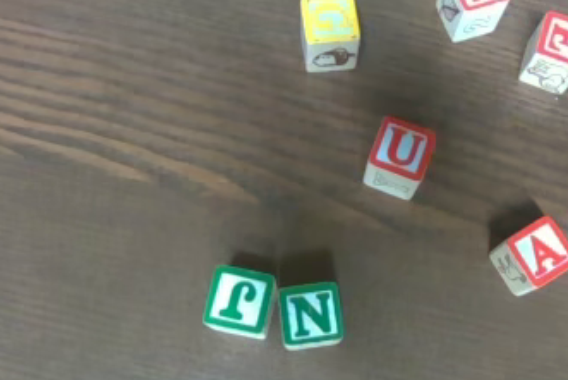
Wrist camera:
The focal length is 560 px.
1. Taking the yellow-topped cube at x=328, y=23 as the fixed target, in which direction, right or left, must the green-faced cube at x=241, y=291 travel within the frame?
Right.
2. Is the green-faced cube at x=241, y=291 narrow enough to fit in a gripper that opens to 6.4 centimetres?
Yes.
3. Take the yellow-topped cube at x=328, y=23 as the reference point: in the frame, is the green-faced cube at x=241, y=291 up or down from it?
Down.
